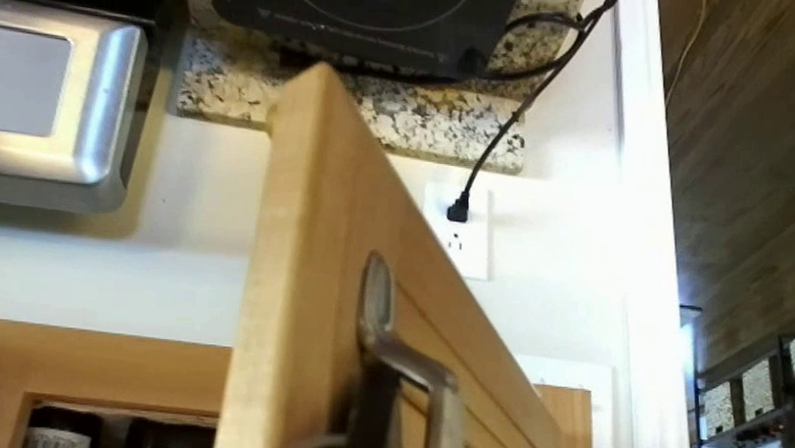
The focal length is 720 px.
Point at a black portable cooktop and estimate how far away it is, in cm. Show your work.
Pixel: (412, 24)
Edge pixels: (250, 28), (503, 28)
Apparent span = 503 - 250 = 253 px
Real span ≈ 26.2 cm
Depth = focal length * real span / apparent span = 720 * 26.2 / 253 = 74.6 cm
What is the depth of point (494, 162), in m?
0.918
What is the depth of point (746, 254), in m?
3.299
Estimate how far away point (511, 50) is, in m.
0.823
